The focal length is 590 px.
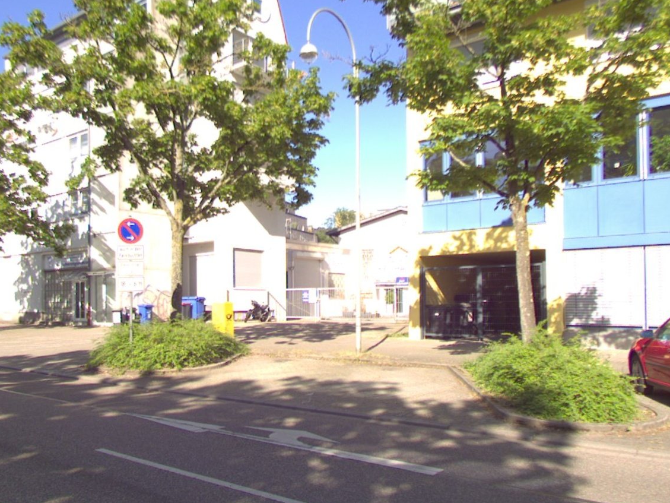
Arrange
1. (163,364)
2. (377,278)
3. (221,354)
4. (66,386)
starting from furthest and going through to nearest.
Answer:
(377,278), (221,354), (163,364), (66,386)

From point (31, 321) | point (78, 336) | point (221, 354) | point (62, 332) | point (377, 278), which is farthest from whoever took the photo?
point (377, 278)

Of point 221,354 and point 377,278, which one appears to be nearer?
point 221,354

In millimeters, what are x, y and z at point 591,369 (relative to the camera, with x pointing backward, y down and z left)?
(-7815, 1456, -3191)

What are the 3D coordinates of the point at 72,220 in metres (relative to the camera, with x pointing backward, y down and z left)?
(-29.25, -1.60, 13.50)

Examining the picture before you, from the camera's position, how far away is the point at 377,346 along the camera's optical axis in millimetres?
16879

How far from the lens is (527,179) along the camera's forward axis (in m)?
10.8

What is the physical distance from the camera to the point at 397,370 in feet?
41.4

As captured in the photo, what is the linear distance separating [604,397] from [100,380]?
904 centimetres

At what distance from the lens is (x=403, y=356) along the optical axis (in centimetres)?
1449

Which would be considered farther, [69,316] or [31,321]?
[31,321]

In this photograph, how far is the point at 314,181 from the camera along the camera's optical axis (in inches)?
616

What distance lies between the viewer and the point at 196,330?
13.0 meters

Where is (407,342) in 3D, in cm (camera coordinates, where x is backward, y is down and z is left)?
(-1783, 263, -209)

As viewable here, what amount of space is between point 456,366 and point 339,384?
3.08 metres

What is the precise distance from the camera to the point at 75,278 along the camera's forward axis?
28.2 m

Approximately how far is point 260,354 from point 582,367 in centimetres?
932

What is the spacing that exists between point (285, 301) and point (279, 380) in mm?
22879

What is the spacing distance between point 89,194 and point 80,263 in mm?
3532

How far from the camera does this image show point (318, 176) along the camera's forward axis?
51.3 ft

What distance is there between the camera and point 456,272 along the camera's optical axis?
67.7 ft

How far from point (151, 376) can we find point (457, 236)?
32.4 feet

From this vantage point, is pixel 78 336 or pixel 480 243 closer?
pixel 480 243
